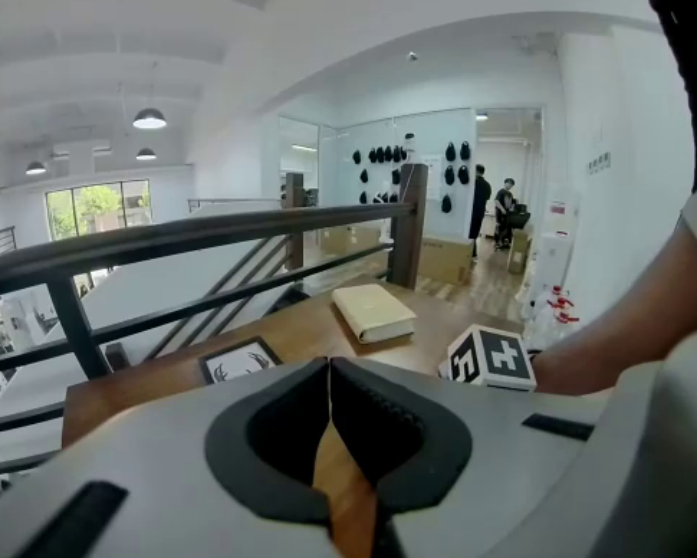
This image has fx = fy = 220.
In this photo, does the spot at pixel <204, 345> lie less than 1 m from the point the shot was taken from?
Yes
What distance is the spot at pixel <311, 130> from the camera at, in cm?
355.6 cm
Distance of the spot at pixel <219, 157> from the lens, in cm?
340.6 cm
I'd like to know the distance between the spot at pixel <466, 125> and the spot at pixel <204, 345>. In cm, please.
352.6 cm
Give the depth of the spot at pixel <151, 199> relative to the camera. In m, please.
4.219 m
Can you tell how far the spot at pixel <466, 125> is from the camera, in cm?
236.5 cm
